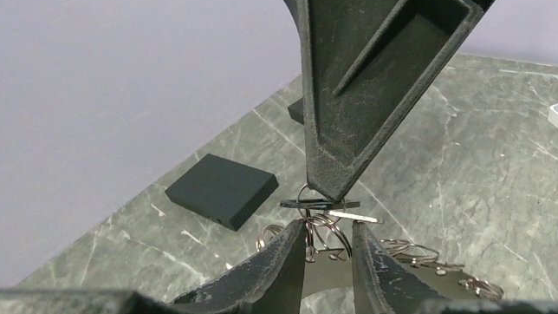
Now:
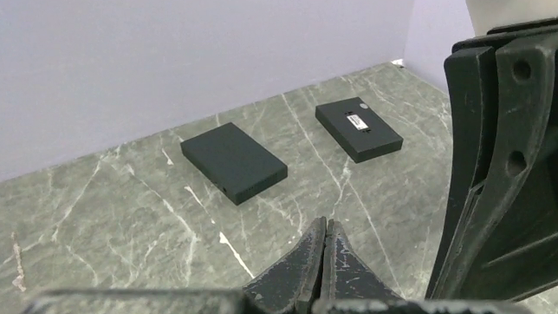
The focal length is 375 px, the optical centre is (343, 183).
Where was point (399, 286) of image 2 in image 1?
[424, 253]
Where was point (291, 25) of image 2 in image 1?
[234, 38]
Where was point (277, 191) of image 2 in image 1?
[272, 202]
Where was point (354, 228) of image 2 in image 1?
[361, 210]
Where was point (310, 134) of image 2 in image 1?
[291, 136]
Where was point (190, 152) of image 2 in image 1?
[176, 196]
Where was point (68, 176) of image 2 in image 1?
[69, 262]
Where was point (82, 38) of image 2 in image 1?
[30, 124]
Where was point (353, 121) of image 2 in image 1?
hidden
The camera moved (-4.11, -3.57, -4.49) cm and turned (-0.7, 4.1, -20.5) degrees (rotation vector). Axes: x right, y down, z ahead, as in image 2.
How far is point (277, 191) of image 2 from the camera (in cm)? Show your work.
Match in image 1: (272, 202)
Lens distortion: small
Corrected for the turn = (272, 202) rotated by (0.7, -4.1, 20.5) degrees = (243, 166)
Shift in x = 243 − 277 = -34 px
Pixels from centre = 243 − 343 = -100 px
Depth = (focal length × move right − pixels from centre × move ahead) ÷ shift = (375 × (-4.11) − (-100) × (-4.49)) ÷ (-34) = (-1541.25 − 449) ÷ (-34) = -1990.25 ÷ (-34) = 58.5 cm
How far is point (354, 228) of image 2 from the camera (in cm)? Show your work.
Match in image 1: (361, 210)
Lens distortion: small
Corrected for the turn = (361, 210) rotated by (0.7, -4.1, 20.5) degrees = (325, 205)
Shift in x = 325 − 354 = -29 px
Pixels from centre = 325 − 343 = -18 px
Depth = (focal length × move right − pixels from centre × move ahead) ÷ shift = (375 × (-4.11) − (-18) × (-4.49)) ÷ (-29) = (-1541.25 − 80.82) ÷ (-29) = -1622.07 ÷ (-29) = 55.9 cm
